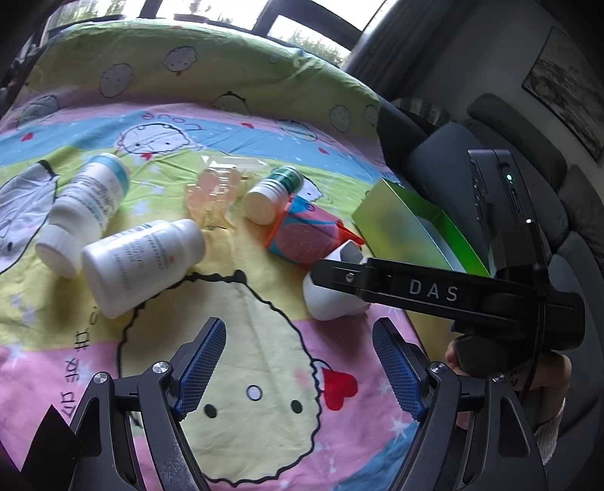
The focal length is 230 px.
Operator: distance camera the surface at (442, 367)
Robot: Depth: 6.9 centimetres.
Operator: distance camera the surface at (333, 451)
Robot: Depth: 11.2 centimetres.
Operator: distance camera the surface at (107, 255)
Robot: Depth: 9.0 centimetres.
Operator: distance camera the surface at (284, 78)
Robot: Depth: 44.9 centimetres.
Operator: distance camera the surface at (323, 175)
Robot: Depth: 36.4 centimetres.
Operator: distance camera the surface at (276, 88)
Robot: Depth: 45.2 centimetres.
